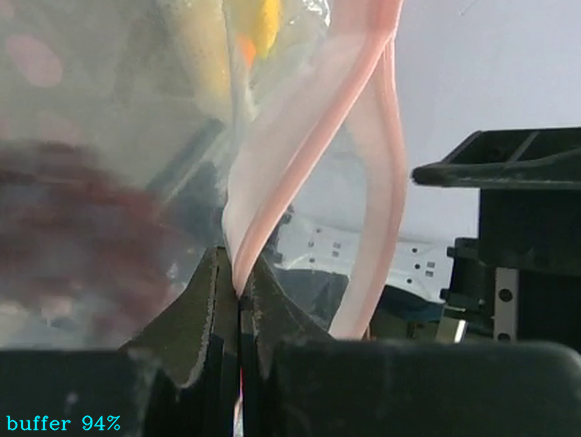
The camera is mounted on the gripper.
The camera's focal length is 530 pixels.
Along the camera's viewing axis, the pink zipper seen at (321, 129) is 11 centimeters out.
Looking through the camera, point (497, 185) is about 19 centimeters away.
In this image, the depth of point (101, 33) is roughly 40 centimeters.
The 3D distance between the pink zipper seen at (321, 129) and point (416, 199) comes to 83 centimeters.
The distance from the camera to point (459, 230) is 92 centimeters.
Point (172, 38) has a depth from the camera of 42 centimeters.
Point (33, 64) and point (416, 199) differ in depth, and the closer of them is point (33, 64).
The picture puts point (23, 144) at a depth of 37 centimeters.
